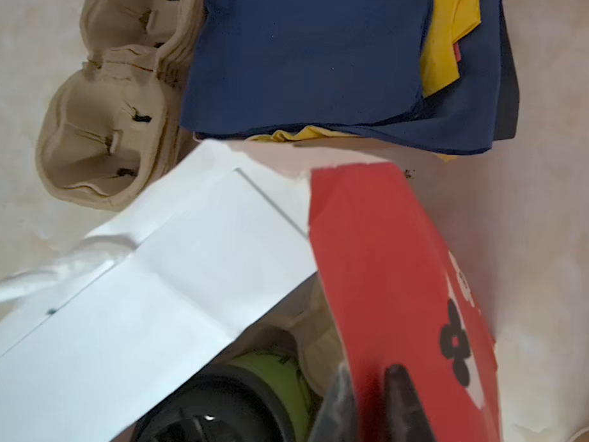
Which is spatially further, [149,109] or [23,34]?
[23,34]

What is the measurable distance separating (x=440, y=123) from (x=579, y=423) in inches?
8.63

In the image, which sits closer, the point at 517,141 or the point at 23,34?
the point at 517,141

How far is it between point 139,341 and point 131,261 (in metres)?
0.026

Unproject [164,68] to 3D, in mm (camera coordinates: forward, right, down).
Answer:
(361, -104, -119)

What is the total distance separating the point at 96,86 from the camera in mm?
381

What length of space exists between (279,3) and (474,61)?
0.563ft

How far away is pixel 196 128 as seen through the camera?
0.341 meters

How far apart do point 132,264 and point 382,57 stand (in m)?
0.235

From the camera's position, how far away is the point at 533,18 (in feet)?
0.998

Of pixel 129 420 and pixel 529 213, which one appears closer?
pixel 129 420

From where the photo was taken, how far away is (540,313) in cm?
30.4

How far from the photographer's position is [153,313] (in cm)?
13.6

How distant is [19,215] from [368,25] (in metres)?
0.389

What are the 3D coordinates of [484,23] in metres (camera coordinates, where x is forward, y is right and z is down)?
(0.249, 0.123, -0.120)

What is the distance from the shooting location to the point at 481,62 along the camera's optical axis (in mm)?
247

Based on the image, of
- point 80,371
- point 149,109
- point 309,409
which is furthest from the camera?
point 149,109

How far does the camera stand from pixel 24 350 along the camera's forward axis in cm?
14.0

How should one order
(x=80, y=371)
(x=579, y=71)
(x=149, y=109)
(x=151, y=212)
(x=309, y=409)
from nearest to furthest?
(x=151, y=212) < (x=80, y=371) < (x=309, y=409) < (x=579, y=71) < (x=149, y=109)

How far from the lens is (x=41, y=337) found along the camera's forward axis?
0.138 metres

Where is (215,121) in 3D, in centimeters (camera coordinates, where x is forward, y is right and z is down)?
(34.0, -5.9, -7.4)

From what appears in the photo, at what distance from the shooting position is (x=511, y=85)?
0.255 m

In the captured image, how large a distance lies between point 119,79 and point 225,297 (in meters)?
0.295
